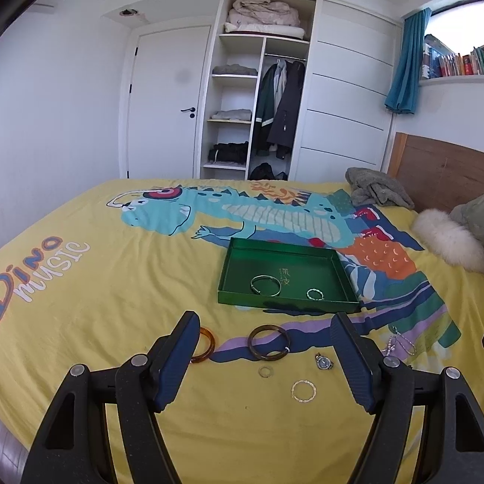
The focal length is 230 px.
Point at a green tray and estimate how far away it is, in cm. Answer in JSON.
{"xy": [300, 267], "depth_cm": 60.1}
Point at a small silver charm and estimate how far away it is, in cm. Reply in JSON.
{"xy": [322, 362], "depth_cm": 36.8}
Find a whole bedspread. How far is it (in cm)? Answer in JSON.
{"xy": [101, 278], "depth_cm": 44.9}
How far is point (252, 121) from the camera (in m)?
1.525
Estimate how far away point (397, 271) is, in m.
0.578
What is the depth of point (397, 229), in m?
0.754
